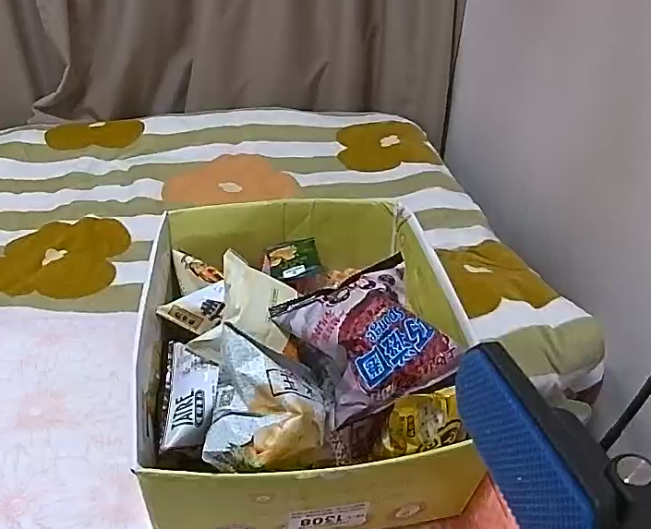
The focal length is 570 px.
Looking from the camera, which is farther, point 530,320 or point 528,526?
point 530,320

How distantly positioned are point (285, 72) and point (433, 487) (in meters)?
1.363

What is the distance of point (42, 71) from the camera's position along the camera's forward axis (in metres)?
1.404

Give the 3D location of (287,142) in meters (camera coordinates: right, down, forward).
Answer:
(-0.088, -0.292, 1.336)

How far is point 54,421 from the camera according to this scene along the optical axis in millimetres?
462

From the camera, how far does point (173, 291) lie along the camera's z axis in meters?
0.515

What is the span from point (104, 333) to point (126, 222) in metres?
0.519

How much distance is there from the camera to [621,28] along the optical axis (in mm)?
811

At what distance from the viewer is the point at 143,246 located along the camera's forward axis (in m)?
0.992

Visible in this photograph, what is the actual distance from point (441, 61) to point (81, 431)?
1.384m

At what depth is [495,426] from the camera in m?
0.110

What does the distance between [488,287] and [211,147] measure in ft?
2.502

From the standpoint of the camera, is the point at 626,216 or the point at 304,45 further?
the point at 304,45

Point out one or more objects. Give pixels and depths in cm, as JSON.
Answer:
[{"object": "purple bag", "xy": [375, 336], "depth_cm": 36.9}, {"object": "snacks", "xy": [284, 370], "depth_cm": 35.8}, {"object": "green box", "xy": [306, 509], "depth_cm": 34.5}, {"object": "small green packet", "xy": [292, 257], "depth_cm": 52.8}]

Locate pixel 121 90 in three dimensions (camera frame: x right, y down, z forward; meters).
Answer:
(-0.569, -0.487, 1.463)

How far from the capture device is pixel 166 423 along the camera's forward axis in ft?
1.237

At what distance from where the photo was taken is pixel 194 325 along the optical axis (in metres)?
0.459

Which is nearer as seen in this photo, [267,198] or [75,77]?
[267,198]
